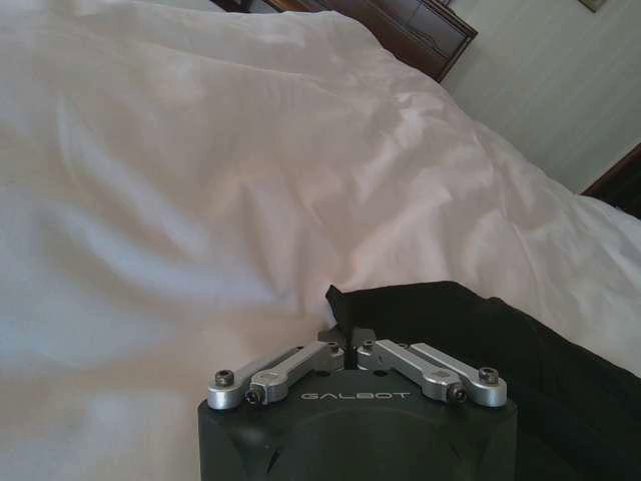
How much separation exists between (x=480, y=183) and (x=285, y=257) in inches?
17.67

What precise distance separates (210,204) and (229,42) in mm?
245

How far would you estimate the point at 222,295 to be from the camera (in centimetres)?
19.1

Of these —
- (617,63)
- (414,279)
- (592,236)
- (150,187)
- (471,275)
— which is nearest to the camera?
(150,187)

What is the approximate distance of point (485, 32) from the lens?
285.4cm

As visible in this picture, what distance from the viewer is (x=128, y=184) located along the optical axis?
17.6 cm

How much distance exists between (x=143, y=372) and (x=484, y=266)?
1.019 ft

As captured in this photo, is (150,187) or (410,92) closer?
(150,187)

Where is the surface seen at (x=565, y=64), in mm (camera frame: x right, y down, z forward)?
(1766, -1318, 2855)

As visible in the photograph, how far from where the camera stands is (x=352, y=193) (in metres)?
0.35

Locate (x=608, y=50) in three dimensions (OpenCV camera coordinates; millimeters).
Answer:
(2011, -1374, 2765)

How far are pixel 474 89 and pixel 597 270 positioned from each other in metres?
2.82

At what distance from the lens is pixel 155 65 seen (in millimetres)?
260

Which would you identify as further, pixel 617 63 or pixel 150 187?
pixel 617 63

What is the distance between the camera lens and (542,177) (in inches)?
43.00

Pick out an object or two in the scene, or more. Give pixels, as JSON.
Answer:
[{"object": "black sleeve", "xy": [471, 332]}]

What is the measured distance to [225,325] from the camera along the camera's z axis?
184 millimetres

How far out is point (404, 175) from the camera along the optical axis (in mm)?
445
